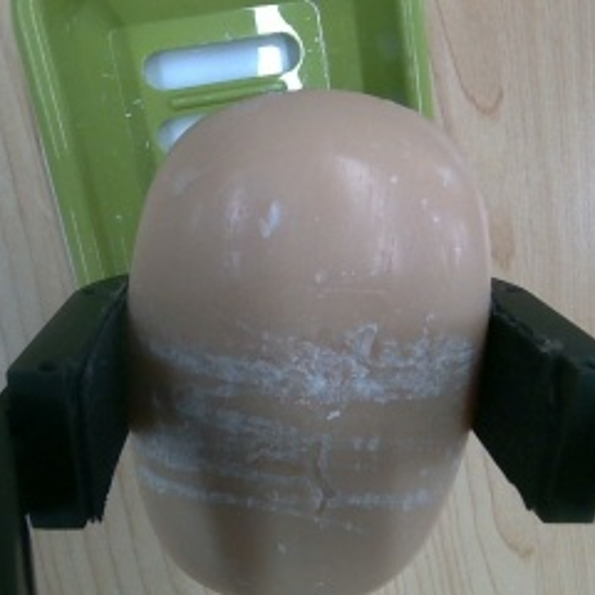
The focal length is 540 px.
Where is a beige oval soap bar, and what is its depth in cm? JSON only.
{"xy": [311, 281], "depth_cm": 6.4}
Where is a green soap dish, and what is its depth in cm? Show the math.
Pixel: (140, 65)
Edges: (42, 143), (428, 52)
Apparent size = √((428 - 42)² + (143 - 52)²) = 397 px
Physical size ≈ 9.1 cm
Depth = focal length × physical size / apparent size = 540 × 9.1 / 397 = 12.4 cm
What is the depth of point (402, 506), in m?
0.072
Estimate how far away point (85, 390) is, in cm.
6.5
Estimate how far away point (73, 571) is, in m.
0.174
